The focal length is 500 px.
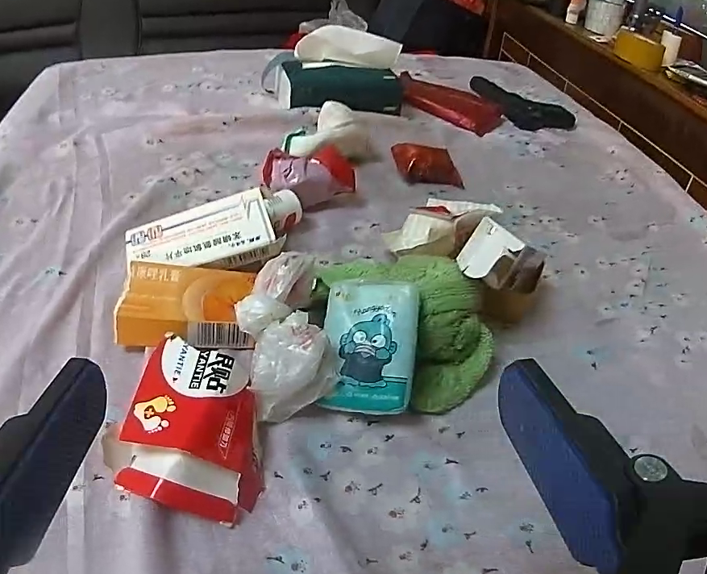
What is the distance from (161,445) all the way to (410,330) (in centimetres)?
15.0

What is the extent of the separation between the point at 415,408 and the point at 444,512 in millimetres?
70

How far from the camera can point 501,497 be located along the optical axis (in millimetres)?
262

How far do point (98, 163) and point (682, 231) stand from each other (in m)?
0.675

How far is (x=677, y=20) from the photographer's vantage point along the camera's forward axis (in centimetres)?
75.1

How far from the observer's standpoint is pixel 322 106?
51.0cm

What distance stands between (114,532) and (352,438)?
144mm

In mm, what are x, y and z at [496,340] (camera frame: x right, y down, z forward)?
(106, 41, 354)

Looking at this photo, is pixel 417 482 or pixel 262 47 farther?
pixel 262 47

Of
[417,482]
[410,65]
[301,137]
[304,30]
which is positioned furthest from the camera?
[304,30]

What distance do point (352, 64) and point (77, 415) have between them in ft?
1.912

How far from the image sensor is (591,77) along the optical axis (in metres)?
0.910

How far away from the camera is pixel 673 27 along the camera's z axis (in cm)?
77.6

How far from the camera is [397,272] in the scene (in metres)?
0.329

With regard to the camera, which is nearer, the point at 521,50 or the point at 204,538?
the point at 204,538

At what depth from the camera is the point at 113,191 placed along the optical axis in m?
0.423

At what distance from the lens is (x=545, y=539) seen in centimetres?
24.2

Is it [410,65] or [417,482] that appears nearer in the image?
[417,482]

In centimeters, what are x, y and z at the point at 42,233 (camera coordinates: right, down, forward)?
(-26.7, -4.0, 36.5)

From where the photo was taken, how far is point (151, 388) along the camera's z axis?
0.249 m

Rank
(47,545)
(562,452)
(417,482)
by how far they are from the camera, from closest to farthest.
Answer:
1. (562,452)
2. (47,545)
3. (417,482)

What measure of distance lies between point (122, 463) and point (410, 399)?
17.2 centimetres

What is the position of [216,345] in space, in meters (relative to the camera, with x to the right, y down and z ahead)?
(-0.088, 0.039, 0.311)
